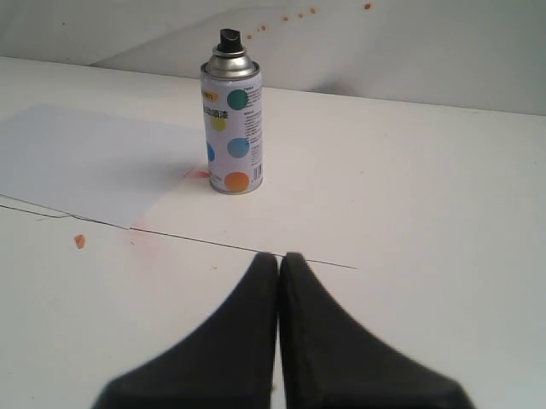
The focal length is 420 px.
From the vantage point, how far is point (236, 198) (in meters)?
0.458

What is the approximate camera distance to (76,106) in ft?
2.134

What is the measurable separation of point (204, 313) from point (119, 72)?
23.56 inches

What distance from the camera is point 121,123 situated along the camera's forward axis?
0.608m

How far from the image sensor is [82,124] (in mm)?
600

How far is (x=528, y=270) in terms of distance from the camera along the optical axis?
0.375 m

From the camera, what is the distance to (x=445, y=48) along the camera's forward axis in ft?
2.059

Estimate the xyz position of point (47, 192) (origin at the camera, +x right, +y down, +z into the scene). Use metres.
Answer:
(-0.245, 0.005, 0.462)

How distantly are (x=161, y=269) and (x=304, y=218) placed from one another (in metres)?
0.149

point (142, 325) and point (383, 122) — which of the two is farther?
point (383, 122)

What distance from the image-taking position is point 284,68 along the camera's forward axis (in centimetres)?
70.8

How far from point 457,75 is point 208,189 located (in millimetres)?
431

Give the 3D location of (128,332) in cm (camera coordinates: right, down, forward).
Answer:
(-10.7, 10.8, 31.5)

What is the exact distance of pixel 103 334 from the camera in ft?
1.027

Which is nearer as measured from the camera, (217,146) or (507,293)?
(507,293)

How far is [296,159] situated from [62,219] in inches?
10.69

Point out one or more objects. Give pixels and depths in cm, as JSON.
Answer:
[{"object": "can", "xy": [231, 128], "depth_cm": 41.7}, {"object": "paper", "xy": [86, 163], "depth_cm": 51.4}]

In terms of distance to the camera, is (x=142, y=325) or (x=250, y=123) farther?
(x=250, y=123)
